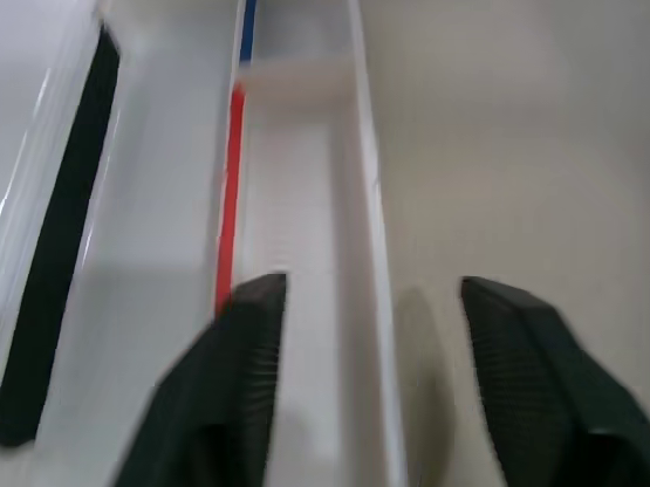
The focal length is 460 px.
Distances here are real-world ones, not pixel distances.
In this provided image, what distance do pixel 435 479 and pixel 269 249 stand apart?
0.073 m

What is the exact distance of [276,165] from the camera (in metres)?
0.147

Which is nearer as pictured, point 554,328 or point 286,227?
point 554,328

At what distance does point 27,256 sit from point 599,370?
0.139 m

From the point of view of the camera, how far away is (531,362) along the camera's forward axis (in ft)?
0.223

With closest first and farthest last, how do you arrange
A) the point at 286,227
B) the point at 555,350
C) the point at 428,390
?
the point at 555,350, the point at 428,390, the point at 286,227

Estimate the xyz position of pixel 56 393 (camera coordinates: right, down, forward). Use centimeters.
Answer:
(-7.0, 3.9, 12.0)

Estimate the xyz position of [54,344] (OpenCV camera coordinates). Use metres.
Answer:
(-0.073, 0.028, 0.125)

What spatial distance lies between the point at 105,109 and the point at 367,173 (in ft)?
0.315

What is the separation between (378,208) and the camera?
13.0cm

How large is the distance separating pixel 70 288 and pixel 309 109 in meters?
0.092

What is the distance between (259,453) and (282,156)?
0.097 metres

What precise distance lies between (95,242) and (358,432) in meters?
0.095

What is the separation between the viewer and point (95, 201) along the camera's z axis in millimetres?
147

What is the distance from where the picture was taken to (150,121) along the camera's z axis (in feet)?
0.526

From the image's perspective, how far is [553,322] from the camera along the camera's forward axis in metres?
0.071

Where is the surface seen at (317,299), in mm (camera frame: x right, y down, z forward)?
(-2, 15, 124)

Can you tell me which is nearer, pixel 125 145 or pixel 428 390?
pixel 428 390

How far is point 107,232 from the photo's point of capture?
141 millimetres

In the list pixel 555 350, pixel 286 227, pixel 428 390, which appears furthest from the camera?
pixel 286 227

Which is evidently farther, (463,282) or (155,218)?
(155,218)

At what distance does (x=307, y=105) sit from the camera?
0.155 meters

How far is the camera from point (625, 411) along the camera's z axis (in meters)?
0.059
